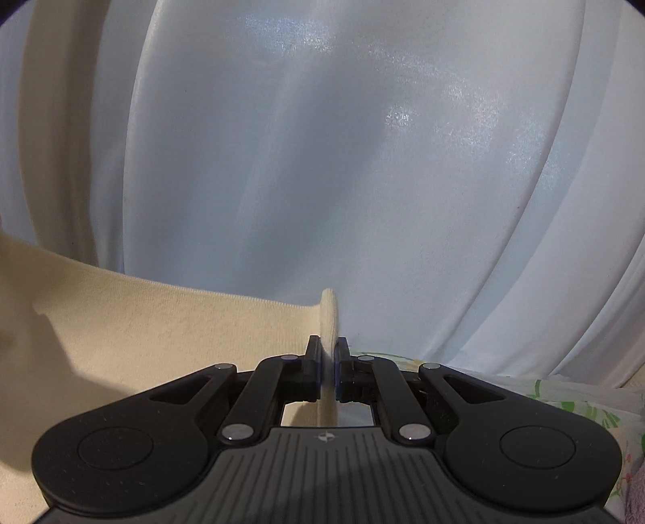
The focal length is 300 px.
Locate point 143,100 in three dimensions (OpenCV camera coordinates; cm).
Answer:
(-12.9, -12.0, 15.7)

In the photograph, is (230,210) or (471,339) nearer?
(230,210)

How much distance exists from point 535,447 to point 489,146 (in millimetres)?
196

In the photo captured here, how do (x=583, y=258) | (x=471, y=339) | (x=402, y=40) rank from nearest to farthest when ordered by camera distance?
(x=402, y=40), (x=583, y=258), (x=471, y=339)

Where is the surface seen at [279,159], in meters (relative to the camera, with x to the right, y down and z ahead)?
(-0.033, -0.077, 0.195)

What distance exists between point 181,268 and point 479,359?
12.06 inches

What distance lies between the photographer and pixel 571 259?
0.689ft

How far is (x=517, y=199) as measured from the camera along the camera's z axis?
194 mm

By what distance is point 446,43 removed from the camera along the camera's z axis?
14.2 cm

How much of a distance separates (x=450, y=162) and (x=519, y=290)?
0.464ft

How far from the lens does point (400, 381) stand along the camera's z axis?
80 mm

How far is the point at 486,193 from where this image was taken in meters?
0.196

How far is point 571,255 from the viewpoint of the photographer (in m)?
0.208

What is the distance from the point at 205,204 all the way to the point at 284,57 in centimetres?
12.2

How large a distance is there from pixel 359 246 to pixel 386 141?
0.084m

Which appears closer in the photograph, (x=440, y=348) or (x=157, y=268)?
(x=157, y=268)

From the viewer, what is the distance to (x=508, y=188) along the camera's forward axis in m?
0.191

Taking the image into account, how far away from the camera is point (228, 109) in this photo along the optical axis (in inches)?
6.76

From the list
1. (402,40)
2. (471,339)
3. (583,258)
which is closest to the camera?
(402,40)

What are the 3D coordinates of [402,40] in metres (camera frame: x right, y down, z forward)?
(0.047, -0.146, 0.144)

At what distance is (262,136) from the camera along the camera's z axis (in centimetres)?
18.5

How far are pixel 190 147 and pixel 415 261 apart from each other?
19.2cm

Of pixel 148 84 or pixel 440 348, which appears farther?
pixel 440 348
